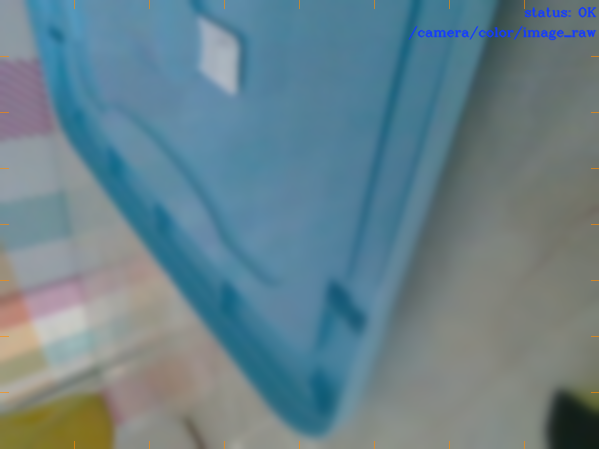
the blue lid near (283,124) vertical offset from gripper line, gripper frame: up: 2 inches
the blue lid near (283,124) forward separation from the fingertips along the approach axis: 3 inches
